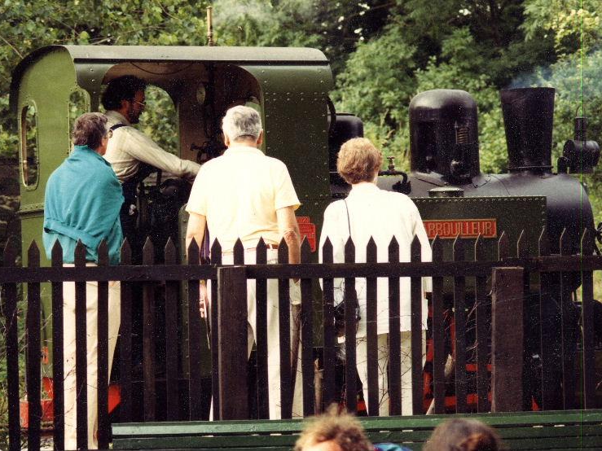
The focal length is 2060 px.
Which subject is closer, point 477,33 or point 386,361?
point 386,361

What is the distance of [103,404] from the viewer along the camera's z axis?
943cm

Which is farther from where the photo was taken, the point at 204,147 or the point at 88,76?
the point at 204,147

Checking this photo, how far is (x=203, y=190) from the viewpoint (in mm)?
10447

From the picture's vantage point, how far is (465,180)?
14925mm

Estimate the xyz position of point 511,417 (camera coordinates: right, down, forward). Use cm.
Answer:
(88, 80, 854)

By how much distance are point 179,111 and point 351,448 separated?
9745mm

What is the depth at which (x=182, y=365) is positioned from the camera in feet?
41.0

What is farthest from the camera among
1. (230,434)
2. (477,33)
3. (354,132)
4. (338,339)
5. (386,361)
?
(477,33)

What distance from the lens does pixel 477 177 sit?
49.7ft

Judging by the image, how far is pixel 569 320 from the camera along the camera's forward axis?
9.85 meters

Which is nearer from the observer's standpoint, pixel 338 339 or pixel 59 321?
pixel 59 321

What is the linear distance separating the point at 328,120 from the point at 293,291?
3018mm

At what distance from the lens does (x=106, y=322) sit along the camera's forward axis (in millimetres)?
9363

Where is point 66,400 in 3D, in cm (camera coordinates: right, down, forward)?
(-117, 87, 1024)

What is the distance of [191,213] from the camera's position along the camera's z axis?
1057 centimetres

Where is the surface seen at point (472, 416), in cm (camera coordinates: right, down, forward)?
(73, 81, 874)

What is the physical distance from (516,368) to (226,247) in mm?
1720

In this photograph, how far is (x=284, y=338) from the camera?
9.45 m

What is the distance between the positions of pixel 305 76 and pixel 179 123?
104 inches

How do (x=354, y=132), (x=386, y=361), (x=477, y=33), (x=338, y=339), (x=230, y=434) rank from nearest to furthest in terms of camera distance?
(x=230, y=434) < (x=386, y=361) < (x=338, y=339) < (x=354, y=132) < (x=477, y=33)

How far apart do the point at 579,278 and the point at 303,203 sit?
234 cm

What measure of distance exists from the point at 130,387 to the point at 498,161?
28.3 m
